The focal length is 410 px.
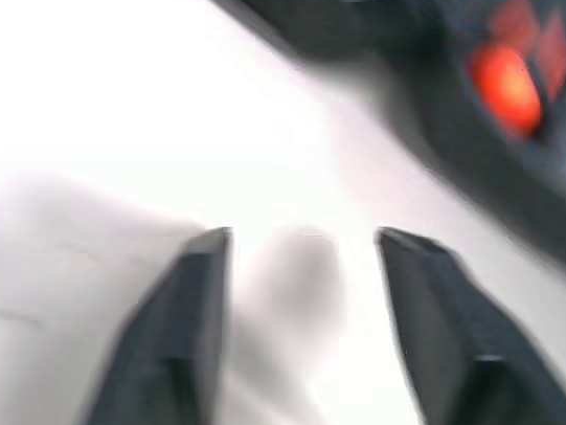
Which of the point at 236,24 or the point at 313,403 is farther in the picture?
the point at 236,24

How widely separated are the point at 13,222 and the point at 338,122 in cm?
9.3

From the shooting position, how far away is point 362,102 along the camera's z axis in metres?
0.135

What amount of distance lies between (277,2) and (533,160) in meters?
0.088

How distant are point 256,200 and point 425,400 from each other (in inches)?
2.44

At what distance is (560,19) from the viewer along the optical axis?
148 mm

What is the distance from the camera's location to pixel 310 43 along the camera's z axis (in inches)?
5.15

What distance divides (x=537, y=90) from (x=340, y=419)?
0.377 feet

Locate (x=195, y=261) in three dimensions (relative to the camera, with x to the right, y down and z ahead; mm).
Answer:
(-18, 10, 84)

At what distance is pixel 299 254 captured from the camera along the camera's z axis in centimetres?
10.9

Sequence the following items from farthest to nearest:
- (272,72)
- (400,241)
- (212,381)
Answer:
(272,72) → (400,241) → (212,381)

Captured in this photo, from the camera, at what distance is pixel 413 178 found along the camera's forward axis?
13.0 cm

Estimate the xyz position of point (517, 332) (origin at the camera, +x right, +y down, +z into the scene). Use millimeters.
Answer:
(38, 19, 66)

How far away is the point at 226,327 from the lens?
97 mm

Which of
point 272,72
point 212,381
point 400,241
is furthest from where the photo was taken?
point 272,72

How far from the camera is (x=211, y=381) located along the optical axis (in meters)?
0.078

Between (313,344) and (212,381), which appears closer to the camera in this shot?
(212,381)

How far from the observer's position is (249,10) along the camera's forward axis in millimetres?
135

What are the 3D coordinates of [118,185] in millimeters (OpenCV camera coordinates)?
(-42, -7, 106)

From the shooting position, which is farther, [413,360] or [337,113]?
[337,113]

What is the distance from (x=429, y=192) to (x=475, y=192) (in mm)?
16

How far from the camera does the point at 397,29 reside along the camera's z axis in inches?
5.01

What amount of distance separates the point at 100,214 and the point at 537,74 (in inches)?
5.39
